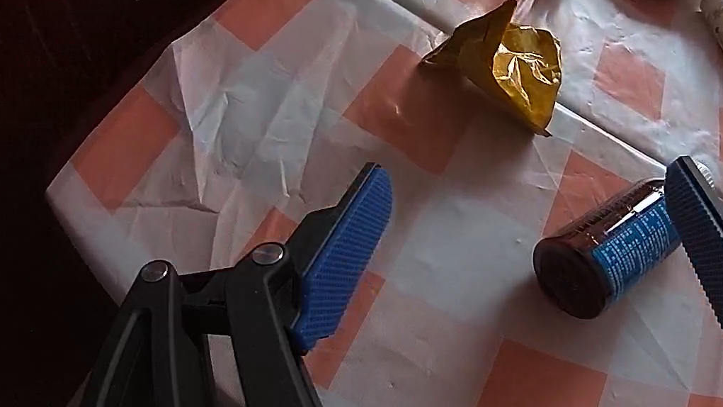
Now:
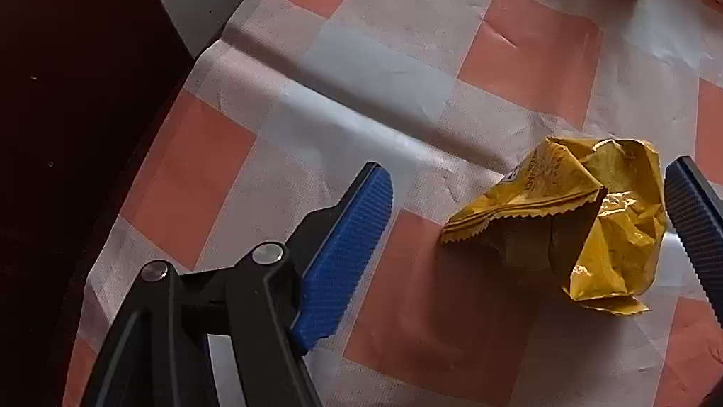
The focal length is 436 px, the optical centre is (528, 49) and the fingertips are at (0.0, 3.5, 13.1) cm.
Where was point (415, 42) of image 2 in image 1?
out of view
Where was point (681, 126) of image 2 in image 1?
[586, 55]
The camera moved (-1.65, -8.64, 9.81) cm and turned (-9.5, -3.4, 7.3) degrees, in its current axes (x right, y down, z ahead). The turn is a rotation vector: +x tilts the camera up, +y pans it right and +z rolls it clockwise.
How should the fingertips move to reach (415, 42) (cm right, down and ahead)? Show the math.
In image 1: out of view, so can't triangulate
Estimated depth ≈ 17.0 cm
Right of the camera = (x - centre x) · depth / focal length = (415 - 528) · 17.0 / 436 = -4.4 cm
Down from the camera = (y - centre y) · depth / focal length = (42 - 49) · 17.0 / 436 = -0.3 cm
From the fingertips = (right, down, depth) - fingertips = (-4.4, -0.3, 17.0) - (0.0, 3.5, 13.1) = (-4.4, -3.8, 3.9) cm
Between the fingers? no
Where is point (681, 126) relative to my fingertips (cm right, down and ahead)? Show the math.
In image 1: (586, 55)
Lens distortion: small
With the camera's turn undone = (586, 55) rotated by (9.5, 3.4, -7.3) degrees = (609, -27)
Disparity in y = -27 - 126 = -153 px
Pixels from centre = -27 - 49 = -76 px
Depth = (focal length · move down - pixels from centre · move ahead) / disparity = (436 · (-8.64) - (-76) · 9.81) / (-153) = (-3767.04 - (-745.56)) / (-153) = -3021.48 / (-153) = 19.7 cm
Right of the camera ≈ 7.3 cm
Down from the camera ≈ 3.7 cm
From the fingertips = (right, down, depth) - fingertips = (7.3, 3.7, 19.7) - (0.0, 3.5, 13.1) = (7.3, 0.2, 6.6) cm
Between the fingers? no
